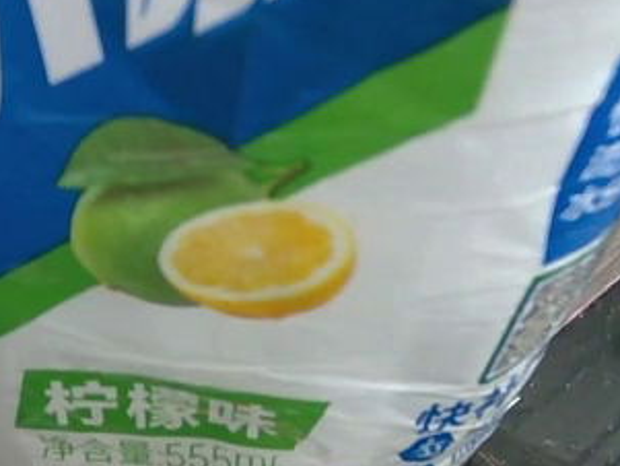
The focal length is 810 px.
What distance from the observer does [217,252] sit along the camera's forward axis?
6.2 cm

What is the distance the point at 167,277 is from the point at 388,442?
0.031 meters

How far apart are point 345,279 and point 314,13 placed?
0.072ft

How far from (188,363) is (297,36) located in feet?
0.106

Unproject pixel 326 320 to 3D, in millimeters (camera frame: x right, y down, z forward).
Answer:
(1, 7, 68)

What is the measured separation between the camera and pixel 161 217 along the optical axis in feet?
0.198

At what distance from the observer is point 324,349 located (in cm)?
7.0

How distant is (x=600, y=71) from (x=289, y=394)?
0.038 meters

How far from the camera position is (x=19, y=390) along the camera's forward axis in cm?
7.5

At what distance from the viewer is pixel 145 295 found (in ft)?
0.214

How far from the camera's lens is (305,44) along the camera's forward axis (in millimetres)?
52

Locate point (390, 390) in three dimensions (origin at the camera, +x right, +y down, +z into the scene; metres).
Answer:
(0.007, 0.014, 0.074)

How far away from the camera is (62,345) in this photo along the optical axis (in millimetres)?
70

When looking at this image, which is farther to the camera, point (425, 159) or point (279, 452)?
point (279, 452)

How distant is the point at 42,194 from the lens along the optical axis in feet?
0.194

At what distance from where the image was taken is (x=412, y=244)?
62 mm

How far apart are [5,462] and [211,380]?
3.0 centimetres

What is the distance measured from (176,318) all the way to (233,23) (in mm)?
26

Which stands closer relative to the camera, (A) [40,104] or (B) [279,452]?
(A) [40,104]

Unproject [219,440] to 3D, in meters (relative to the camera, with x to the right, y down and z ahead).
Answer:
(-0.009, 0.021, 0.080)
